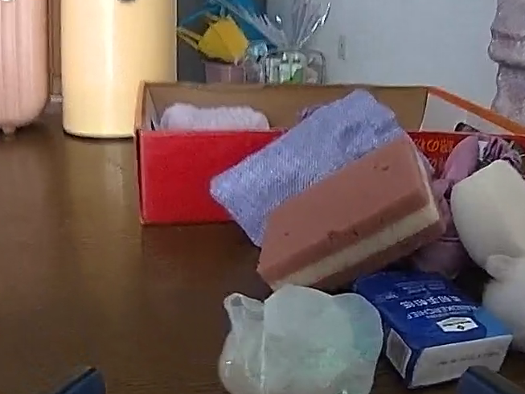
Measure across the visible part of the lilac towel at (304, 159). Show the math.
Actual size ≈ 13.3 cm
Opposite edges: (231, 216), (379, 102)
Apparent size = sqrt((379 - 231)^2 + (216 - 102)^2) = 187 px
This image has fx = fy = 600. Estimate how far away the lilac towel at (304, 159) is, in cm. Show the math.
Depth = focal length * actual size / apparent size = 600 * 13.3 / 187 = 42.7 cm
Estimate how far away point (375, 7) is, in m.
1.865
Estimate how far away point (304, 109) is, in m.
0.650
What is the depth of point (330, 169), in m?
0.393
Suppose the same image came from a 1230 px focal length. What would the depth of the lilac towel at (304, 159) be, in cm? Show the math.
Depth = focal length * actual size / apparent size = 1230 * 13.3 / 187 = 87.5 cm
